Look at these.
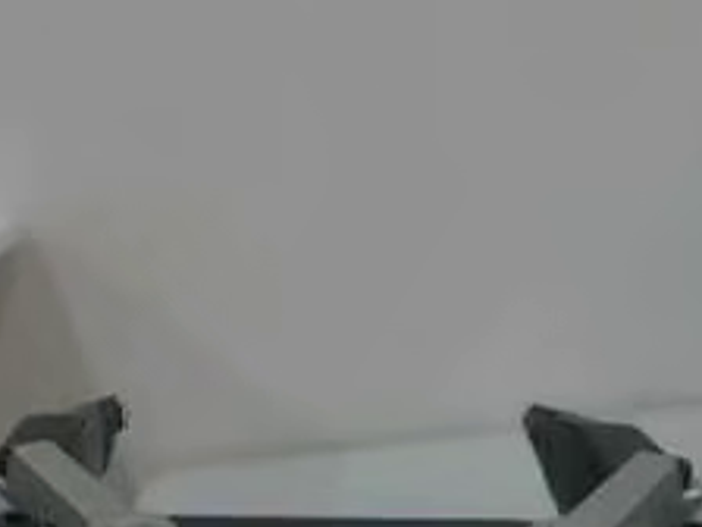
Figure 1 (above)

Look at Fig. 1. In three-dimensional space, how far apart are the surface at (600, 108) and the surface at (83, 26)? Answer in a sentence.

As the crow flies, the surface at (600, 108) to the surface at (83, 26) is 35.0 centimetres.

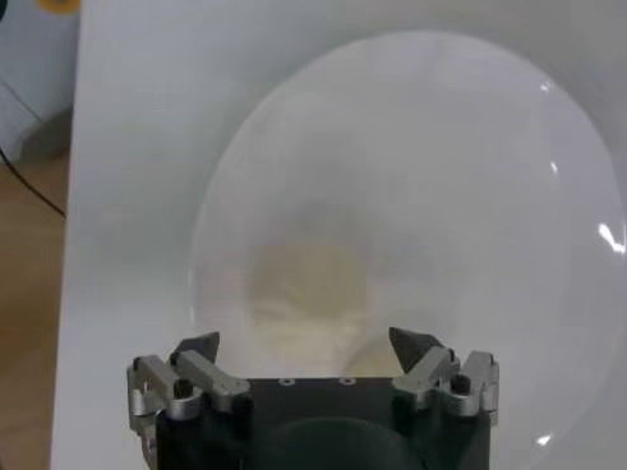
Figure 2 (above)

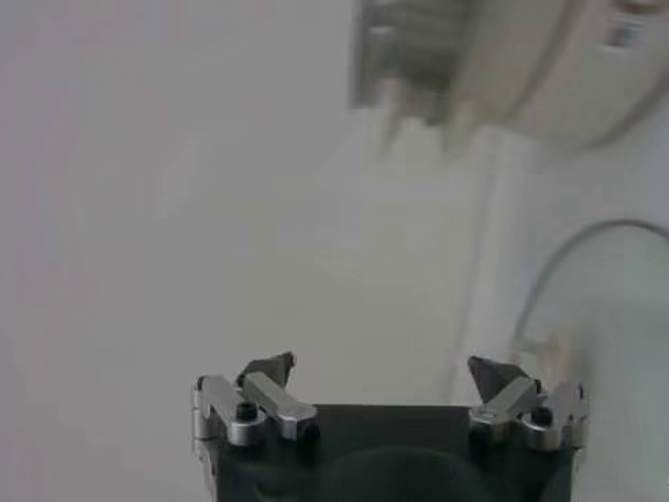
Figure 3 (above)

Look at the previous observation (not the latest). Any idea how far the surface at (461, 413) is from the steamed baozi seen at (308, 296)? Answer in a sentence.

Measured in 3D, the distance from the surface at (461, 413) to the steamed baozi seen at (308, 296) is 15.1 centimetres.

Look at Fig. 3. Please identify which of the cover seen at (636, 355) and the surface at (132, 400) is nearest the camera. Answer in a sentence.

Of the cover seen at (636, 355) and the surface at (132, 400), the one in front from the camera's view is the cover seen at (636, 355).

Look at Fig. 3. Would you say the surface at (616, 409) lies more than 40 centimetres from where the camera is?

no

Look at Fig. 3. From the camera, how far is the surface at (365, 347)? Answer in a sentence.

The distance from the camera to the surface at (365, 347) is 65.0 centimetres.

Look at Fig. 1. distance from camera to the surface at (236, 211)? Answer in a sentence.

Looking through the camera, the surface at (236, 211) is about 70.7 centimetres away.

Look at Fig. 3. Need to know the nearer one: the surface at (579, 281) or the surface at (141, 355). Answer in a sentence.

Comparing the surface at (579, 281) and the surface at (141, 355), the smaller distance from the camera belongs to the surface at (579, 281).

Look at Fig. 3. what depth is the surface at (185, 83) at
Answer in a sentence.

Looking through the camera, the surface at (185, 83) is about 70.1 centimetres away.

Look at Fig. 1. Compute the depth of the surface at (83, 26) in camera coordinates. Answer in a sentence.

The surface at (83, 26) appears at a camera distance of 68.6 centimetres.

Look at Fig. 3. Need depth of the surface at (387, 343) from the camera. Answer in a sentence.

The estimated depth of the surface at (387, 343) from the camera is 64.7 centimetres.

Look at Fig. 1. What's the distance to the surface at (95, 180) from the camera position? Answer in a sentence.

From where the picture was taken, the surface at (95, 180) is about 70.8 centimetres away.

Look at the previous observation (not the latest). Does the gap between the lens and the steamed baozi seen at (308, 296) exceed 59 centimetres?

no

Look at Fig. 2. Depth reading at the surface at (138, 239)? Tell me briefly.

The depth of the surface at (138, 239) is 26.3 centimetres.

